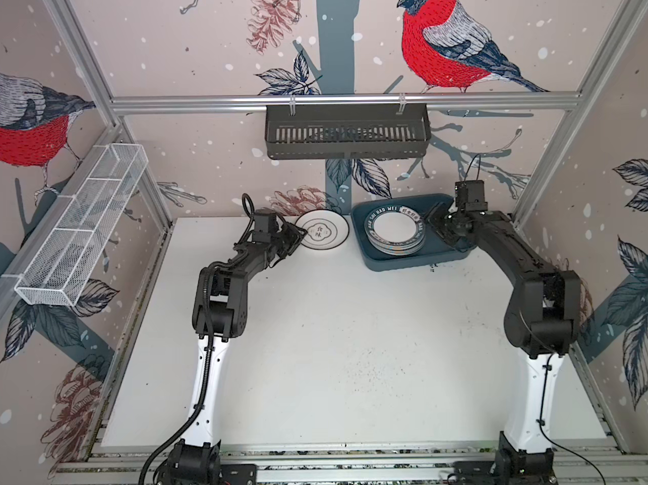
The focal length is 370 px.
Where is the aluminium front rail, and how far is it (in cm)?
(290, 479), 75.7 cm
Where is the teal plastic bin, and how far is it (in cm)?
(375, 259), 107.6 cm
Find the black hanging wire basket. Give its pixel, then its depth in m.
(323, 132), 1.075 m
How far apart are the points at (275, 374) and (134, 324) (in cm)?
44.8
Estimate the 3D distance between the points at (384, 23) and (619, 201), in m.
0.651
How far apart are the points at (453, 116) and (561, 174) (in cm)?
37.4
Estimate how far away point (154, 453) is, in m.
0.686
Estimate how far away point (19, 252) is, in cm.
67.4
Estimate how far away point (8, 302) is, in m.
0.612
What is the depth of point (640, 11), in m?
0.779
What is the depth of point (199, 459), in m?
0.649
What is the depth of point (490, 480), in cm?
74.2
